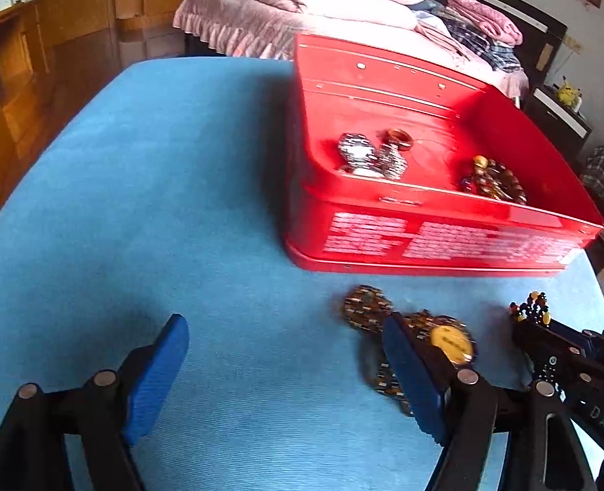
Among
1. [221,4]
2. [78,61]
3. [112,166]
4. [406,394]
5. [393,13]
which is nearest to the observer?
[406,394]

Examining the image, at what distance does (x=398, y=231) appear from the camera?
0.441 ft

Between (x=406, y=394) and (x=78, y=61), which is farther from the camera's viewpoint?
(x=78, y=61)

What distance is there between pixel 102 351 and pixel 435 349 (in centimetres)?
14.2

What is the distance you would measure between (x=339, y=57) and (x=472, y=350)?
0.279 meters

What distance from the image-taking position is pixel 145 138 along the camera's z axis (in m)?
0.209

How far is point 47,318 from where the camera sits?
0.372 feet

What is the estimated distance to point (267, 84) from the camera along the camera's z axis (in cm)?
29.0

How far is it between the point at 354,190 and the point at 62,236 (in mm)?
174

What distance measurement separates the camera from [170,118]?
0.228m

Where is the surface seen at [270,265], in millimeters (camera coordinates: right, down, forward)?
(-17, 11, 158)

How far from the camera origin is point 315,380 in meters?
0.126

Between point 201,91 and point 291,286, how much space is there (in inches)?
9.09

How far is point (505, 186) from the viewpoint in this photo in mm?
237

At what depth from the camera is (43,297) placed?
0.119m

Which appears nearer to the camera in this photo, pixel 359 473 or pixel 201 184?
pixel 359 473

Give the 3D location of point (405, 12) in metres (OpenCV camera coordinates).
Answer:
(0.472, -1.001, 0.953)
